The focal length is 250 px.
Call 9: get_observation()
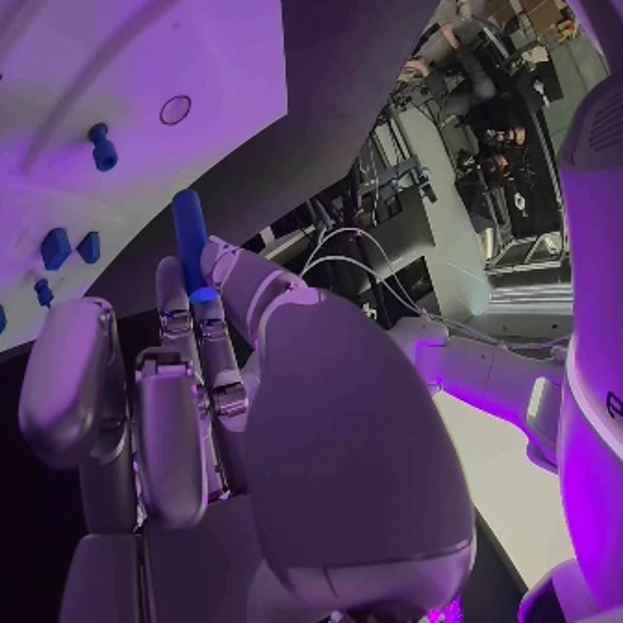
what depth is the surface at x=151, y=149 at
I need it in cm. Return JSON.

{"estimate_cm": 14}

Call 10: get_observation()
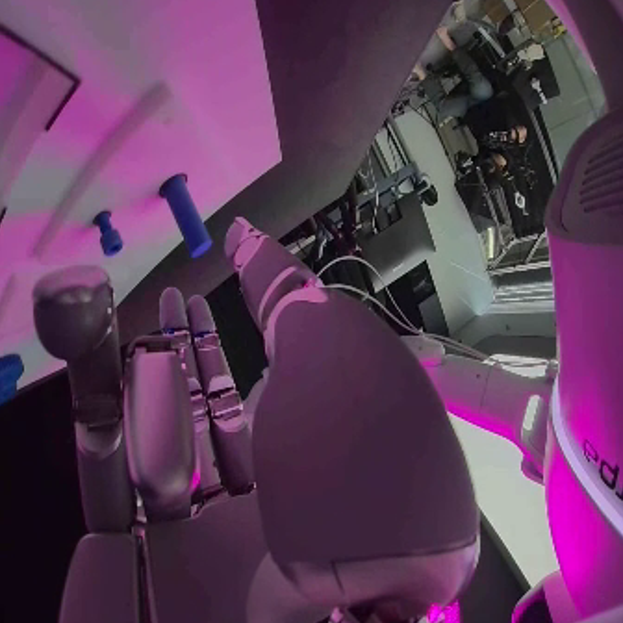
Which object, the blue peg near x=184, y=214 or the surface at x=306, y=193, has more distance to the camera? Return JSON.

{"estimate": "surface at x=306, y=193"}

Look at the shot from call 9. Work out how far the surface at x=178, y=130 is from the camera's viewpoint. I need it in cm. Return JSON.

{"estimate_cm": 15}

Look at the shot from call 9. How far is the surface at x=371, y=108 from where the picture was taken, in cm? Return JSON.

{"estimate_cm": 33}

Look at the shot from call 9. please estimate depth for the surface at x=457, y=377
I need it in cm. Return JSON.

{"estimate_cm": 38}

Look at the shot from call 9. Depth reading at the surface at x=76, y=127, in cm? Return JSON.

{"estimate_cm": 8}

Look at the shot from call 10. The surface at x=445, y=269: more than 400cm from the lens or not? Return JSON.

{"estimate": false}

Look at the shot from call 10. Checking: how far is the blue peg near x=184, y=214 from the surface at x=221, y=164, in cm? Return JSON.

{"estimate_cm": 6}

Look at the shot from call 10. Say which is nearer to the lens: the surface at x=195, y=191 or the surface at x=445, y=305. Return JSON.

{"estimate": "surface at x=195, y=191"}

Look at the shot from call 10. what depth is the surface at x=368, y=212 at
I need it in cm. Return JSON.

{"estimate_cm": 143}

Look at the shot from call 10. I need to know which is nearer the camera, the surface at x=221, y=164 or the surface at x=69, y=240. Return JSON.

{"estimate": "surface at x=69, y=240"}

